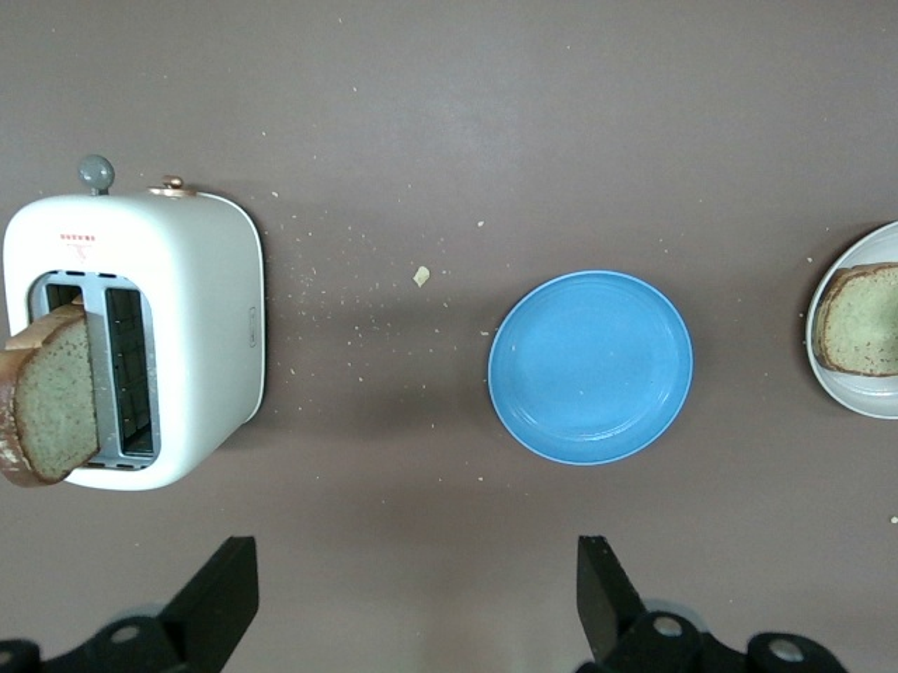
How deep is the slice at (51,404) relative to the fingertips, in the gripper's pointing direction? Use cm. 19.0 cm
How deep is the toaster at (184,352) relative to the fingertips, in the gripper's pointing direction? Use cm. 23.1 cm
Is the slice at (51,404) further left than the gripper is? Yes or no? yes
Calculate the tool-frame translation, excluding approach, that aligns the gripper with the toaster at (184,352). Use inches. left 7.3 in, up 1.4 in
